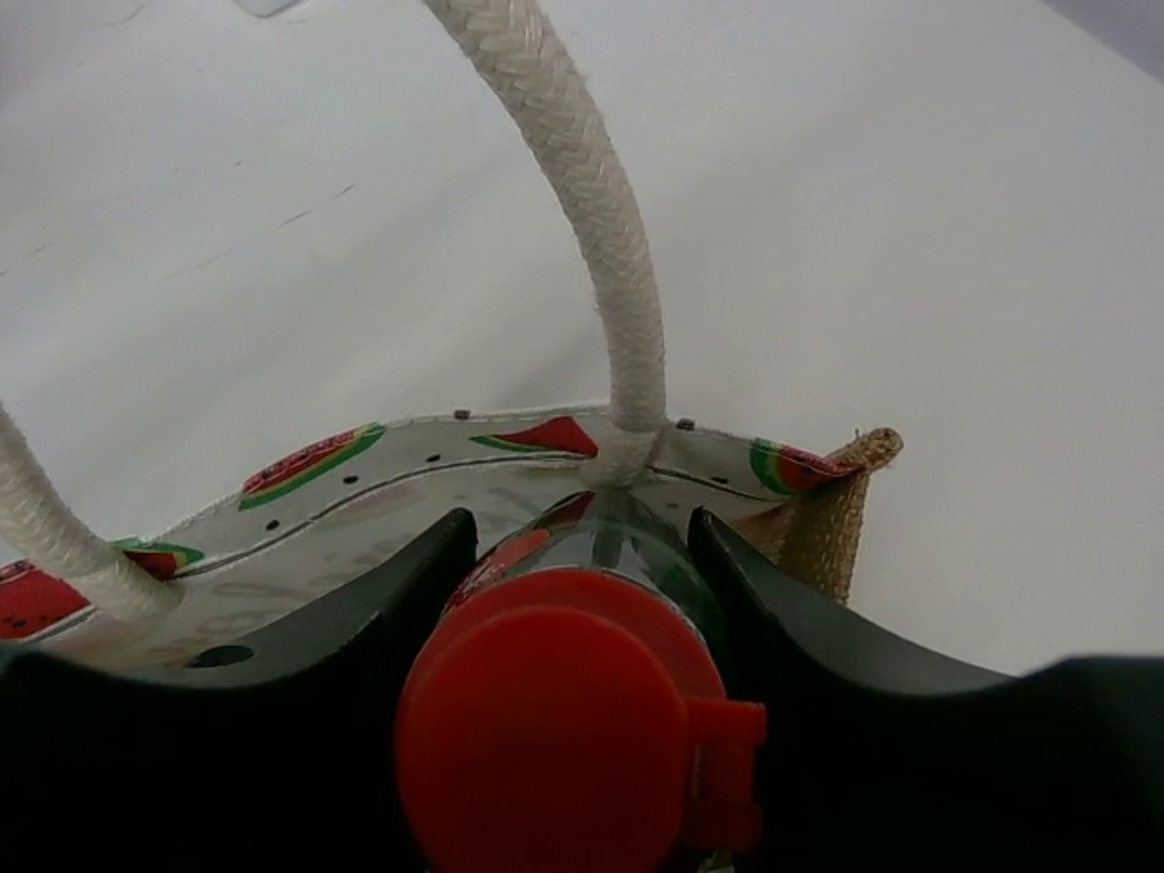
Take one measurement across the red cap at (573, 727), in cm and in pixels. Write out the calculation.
True size ≈ 3.8 cm
Opposite edges: (397, 727), (762, 727)
Size in the image = 762 - 397 = 365 px
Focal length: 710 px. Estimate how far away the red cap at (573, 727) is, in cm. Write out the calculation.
Distance = focal length × true size / size in the image = 710 × 3.8 / 365 = 7.4 cm
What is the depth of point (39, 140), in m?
0.343
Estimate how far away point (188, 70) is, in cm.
36.0
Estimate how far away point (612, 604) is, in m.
0.075
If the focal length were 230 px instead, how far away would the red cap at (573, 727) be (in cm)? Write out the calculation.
Distance = focal length × true size / size in the image = 230 × 3.8 / 365 = 2.4 cm
